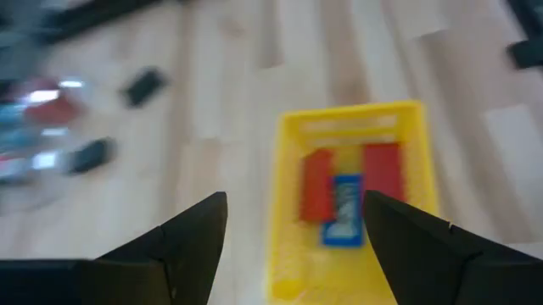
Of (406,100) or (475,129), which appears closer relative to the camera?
(475,129)

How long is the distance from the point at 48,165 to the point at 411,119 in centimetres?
47.9

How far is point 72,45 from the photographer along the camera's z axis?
512 millimetres

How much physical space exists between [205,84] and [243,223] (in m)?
0.195

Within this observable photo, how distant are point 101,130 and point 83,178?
0.234 feet

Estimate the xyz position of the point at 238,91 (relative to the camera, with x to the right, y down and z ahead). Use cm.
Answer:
(-4.3, -7.9, 34.1)

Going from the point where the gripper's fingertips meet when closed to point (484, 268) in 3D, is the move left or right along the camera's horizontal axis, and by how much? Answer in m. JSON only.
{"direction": "right", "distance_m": 0.031}

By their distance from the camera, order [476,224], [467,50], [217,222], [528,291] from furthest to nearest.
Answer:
[467,50], [476,224], [217,222], [528,291]

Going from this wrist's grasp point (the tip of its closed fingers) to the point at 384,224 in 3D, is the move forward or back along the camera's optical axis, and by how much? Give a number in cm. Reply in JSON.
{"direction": "back", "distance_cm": 2.1}

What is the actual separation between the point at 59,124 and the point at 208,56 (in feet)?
0.877

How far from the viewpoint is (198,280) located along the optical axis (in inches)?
2.97

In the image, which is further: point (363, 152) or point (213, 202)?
point (363, 152)

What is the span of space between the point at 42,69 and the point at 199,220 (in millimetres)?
626

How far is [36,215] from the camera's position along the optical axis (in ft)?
1.215

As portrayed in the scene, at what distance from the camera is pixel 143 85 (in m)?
0.381

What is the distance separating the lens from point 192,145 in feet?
1.090

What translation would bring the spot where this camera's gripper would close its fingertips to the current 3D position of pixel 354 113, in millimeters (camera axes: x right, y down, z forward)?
(54, -53, 110)

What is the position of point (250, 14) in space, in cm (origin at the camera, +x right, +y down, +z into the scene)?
(-3.2, -20.0, 38.9)

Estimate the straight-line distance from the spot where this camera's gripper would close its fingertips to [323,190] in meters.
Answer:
0.120

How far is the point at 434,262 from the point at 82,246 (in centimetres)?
38.2

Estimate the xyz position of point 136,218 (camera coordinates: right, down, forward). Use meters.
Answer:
(-0.160, 0.073, 0.318)

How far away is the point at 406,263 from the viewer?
0.078 m

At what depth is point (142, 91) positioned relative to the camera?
382 mm

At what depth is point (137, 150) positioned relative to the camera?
0.358 m

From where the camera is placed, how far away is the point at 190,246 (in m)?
0.069

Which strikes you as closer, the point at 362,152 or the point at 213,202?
the point at 213,202

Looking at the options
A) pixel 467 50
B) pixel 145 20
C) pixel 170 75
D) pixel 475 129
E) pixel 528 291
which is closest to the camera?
pixel 528 291
